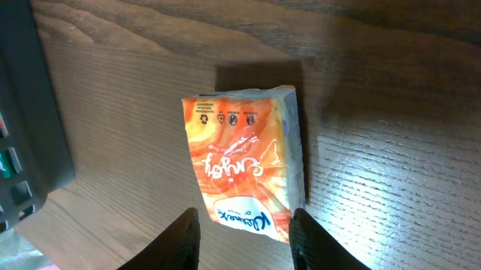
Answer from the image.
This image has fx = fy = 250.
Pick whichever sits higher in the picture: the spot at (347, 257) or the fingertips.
The fingertips
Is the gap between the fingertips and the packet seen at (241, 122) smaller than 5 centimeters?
Yes
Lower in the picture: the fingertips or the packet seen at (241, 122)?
The fingertips
